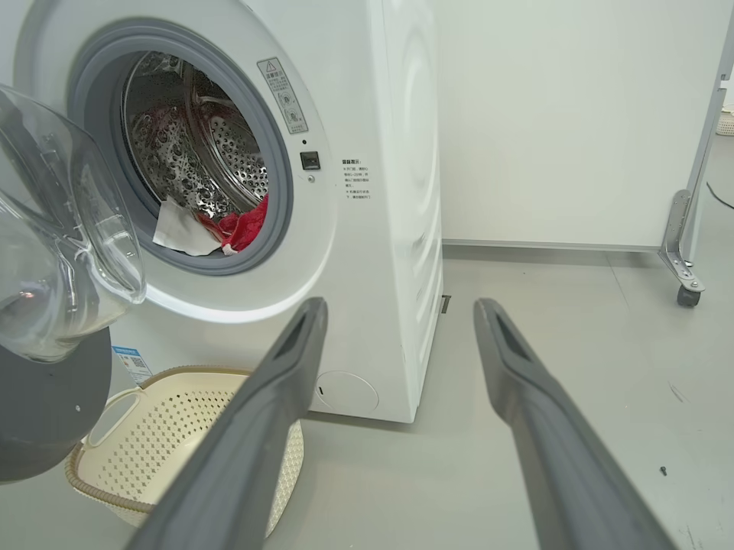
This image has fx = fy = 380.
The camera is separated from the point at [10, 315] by 0.30 meters.
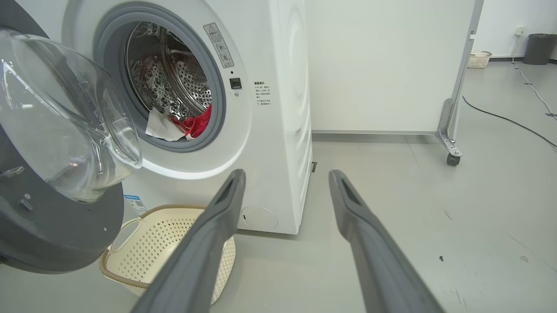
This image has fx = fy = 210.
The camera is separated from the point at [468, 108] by 1.23 meters.
